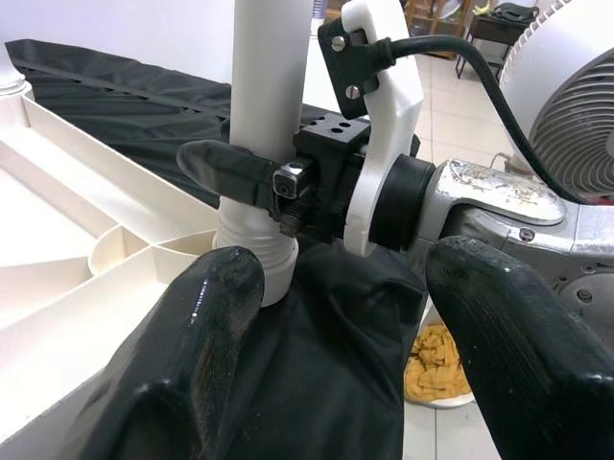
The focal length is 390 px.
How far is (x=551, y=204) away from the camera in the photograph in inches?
6.60

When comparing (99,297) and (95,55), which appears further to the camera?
(95,55)

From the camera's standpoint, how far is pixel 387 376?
21.3 cm

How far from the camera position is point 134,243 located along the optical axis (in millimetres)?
233

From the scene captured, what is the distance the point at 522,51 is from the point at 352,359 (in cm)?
37.8

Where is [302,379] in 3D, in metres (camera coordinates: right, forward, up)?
(-0.006, 0.200, -0.078)

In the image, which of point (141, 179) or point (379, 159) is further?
point (141, 179)

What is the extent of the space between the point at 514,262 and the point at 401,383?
0.527 ft

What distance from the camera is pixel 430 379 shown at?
91.0 cm

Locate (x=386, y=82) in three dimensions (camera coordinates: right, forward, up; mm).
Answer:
(28, 155, 59)

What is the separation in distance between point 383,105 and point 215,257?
105 millimetres

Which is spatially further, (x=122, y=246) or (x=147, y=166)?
(x=147, y=166)

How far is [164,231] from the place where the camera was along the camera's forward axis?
0.267 meters

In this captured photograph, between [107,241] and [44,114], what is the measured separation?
0.608 feet

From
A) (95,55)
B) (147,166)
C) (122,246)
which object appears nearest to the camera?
(122,246)

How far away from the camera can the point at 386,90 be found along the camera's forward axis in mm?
157

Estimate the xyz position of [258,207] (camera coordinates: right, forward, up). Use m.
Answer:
(-0.028, 0.193, 0.011)

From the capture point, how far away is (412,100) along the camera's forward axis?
0.169 metres

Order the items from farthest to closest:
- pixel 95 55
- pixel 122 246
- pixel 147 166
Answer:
pixel 95 55
pixel 147 166
pixel 122 246

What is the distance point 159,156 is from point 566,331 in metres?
0.353

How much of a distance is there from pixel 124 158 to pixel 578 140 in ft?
1.427

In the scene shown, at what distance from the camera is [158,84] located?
1.679 feet

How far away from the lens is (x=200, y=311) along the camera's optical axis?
6.6 centimetres
